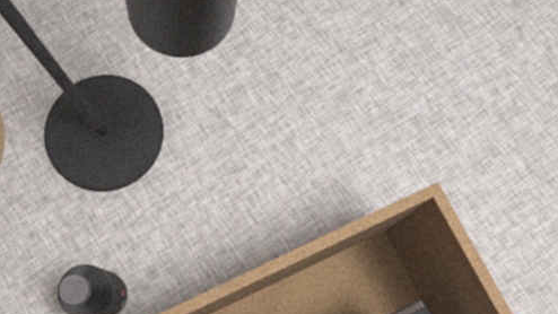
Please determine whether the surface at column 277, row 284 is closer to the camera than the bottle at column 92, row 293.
No

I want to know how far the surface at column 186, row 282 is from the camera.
Around 774 mm.

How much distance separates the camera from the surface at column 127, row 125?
806 mm or so.

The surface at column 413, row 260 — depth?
733 mm or so.

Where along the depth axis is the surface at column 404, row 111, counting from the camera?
The surface at column 404, row 111 sits about 838 mm away.

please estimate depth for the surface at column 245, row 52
Roughly 851 mm.

